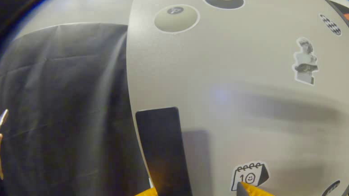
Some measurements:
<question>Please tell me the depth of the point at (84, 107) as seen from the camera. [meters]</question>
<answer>0.696 m</answer>
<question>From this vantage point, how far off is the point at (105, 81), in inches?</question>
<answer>32.9 in</answer>
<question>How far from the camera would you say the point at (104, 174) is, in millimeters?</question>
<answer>685 mm</answer>
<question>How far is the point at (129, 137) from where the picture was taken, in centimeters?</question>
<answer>92.8 cm</answer>
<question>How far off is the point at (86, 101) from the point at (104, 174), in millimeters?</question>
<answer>482 mm</answer>
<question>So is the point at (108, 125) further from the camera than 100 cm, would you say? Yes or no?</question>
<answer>No</answer>
